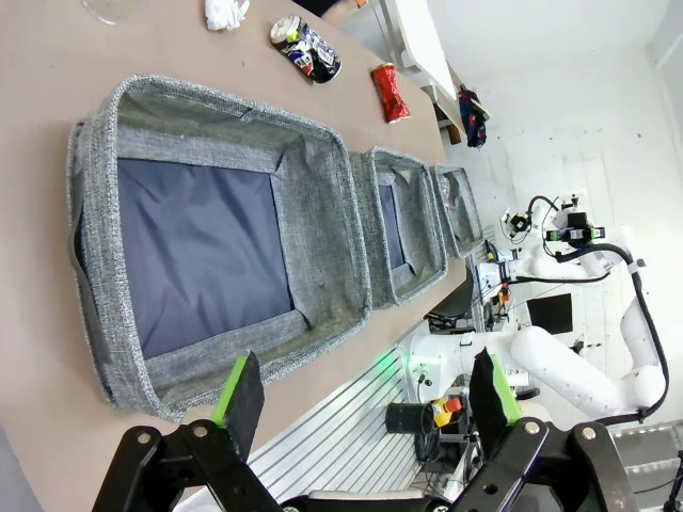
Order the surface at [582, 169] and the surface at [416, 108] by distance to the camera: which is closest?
The surface at [416, 108] is closer.

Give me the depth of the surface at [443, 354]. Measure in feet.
Roughly 3.3 ft.

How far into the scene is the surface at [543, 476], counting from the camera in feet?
Somewhere near 0.3 ft.

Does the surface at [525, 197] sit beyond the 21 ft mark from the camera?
nope

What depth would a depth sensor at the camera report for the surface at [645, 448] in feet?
It's roughly 8.7 ft from the lens.

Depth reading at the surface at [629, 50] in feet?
I'd estimate 8.3 ft.

